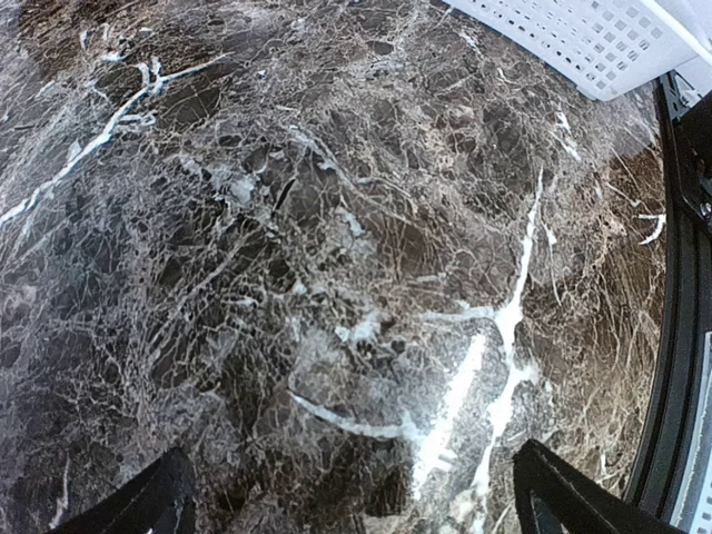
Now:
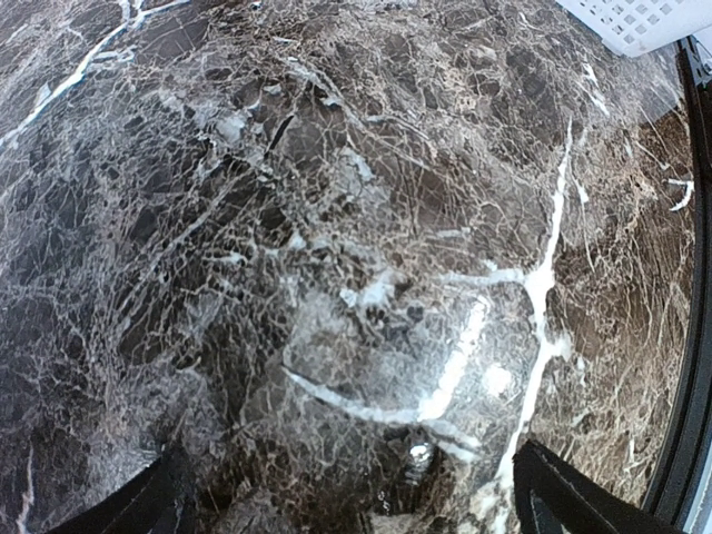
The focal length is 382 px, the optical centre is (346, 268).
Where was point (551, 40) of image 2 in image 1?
[526, 93]
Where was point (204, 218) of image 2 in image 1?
[221, 268]
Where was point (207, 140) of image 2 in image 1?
[222, 201]
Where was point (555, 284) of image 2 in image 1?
[523, 318]
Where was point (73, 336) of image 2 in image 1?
[110, 364]
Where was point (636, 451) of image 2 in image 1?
[608, 464]
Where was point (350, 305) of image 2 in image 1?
[344, 340]
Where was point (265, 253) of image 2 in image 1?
[273, 297]
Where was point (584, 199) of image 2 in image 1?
[552, 241]
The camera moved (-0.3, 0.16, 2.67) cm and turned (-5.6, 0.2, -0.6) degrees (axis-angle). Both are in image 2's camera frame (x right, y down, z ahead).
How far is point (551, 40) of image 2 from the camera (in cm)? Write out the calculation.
In image 1: (526, 93)
Lens distortion: too large to triangulate
Estimated depth: about 18.7 cm
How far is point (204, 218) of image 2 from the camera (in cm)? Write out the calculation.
In image 1: (221, 268)
Lens distortion: too large to triangulate
Estimated depth: about 12.0 cm
